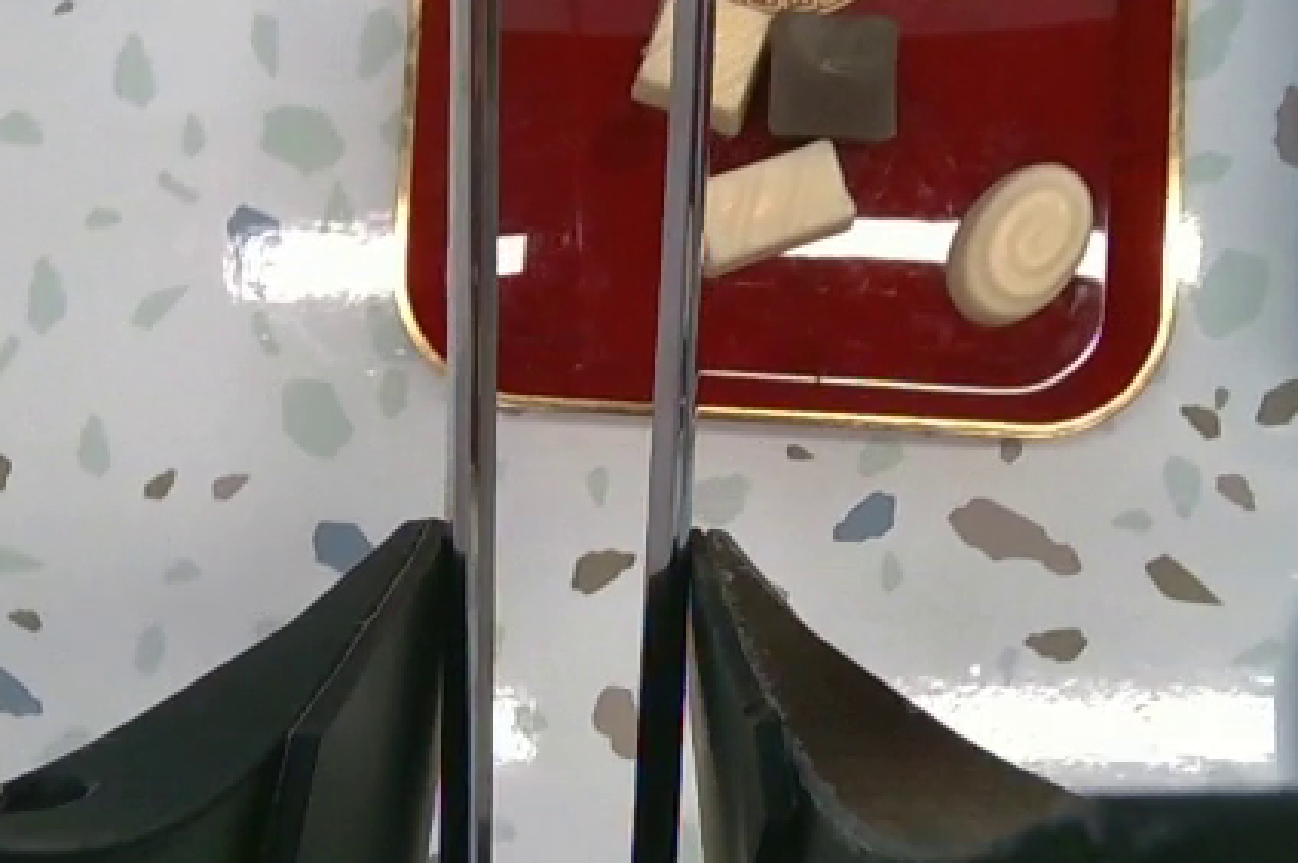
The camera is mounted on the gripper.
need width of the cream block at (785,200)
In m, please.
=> ~0.02 metres
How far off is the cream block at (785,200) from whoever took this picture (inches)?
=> ~10 inches
